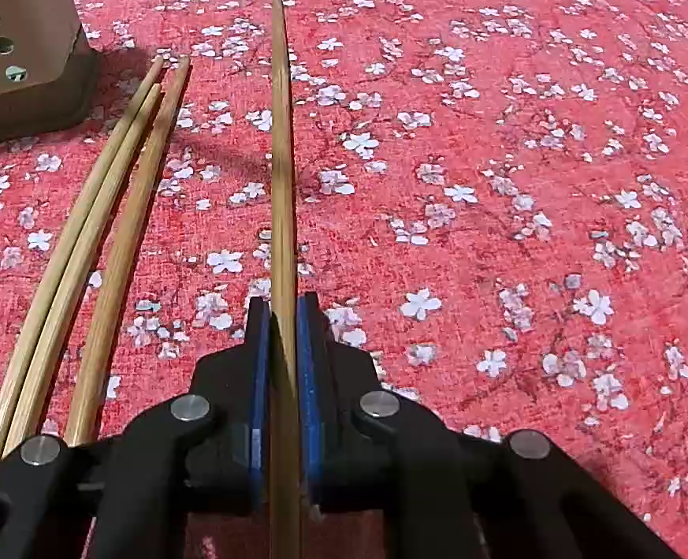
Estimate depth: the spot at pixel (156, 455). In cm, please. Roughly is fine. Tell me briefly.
Looks like 7 cm.
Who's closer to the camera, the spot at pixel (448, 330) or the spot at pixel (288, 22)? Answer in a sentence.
It looks like the spot at pixel (448, 330) is nearer.
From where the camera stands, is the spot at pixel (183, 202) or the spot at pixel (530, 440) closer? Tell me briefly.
Closer: the spot at pixel (530, 440)
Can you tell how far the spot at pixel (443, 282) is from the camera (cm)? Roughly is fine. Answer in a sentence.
I'd say 14 cm.
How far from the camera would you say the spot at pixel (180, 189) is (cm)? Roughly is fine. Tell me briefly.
16 cm.
